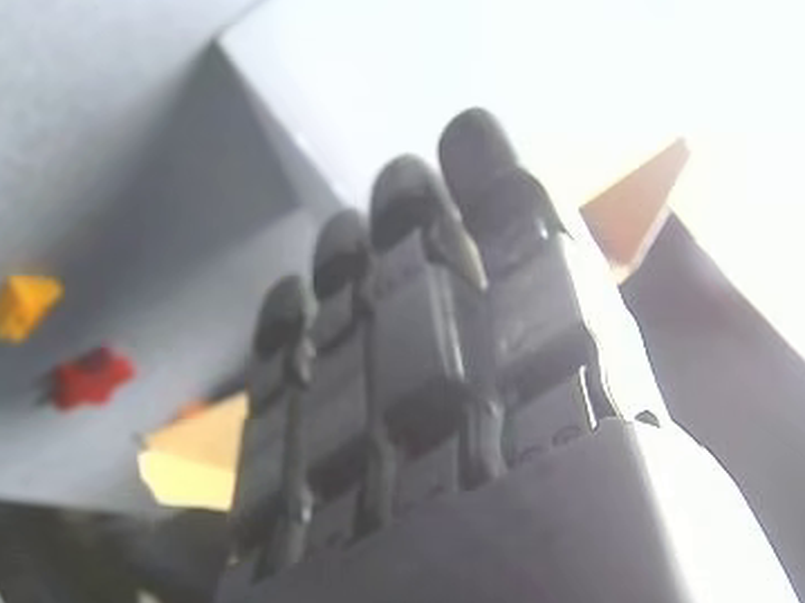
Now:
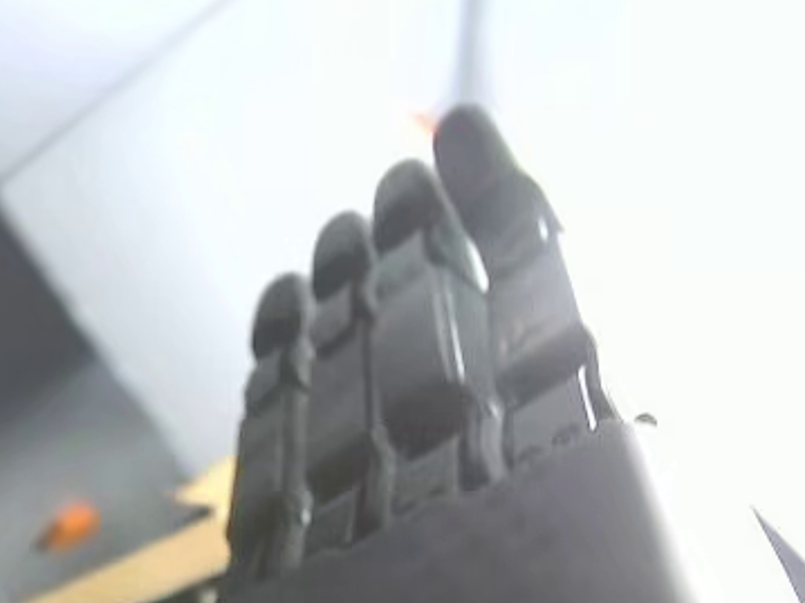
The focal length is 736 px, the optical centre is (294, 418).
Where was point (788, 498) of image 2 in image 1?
out of view
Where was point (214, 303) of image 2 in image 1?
[418, 125]
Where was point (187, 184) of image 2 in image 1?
[394, 24]
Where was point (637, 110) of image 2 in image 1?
[796, 3]
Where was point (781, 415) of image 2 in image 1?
out of view
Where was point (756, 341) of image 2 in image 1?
out of view
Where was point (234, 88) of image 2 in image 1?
out of view
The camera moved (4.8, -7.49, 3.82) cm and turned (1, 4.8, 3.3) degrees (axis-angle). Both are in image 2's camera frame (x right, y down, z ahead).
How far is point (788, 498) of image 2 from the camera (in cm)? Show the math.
Same point in image 1: out of view, so can't triangulate
Estimated depth ~ 52.2 cm
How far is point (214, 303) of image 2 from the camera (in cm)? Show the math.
Same point in image 1: (418, 125)
Lens distortion: small
Corrected for the turn = (418, 125) rotated by (-1, -4.8, -3.3) degrees = (338, 138)
Disparity in y = 138 - 303 = -165 px
Pixels from centre = 138 - 418 = -280 px
Depth = (focal length * move down - pixels from centre * move ahead) / disparity = (736 * (-7.49) - (-280) * 3.82) / (-165) = (-5512.64 - (-1069.6)) / (-165) = -4443.04 / (-165) = 26.9 cm
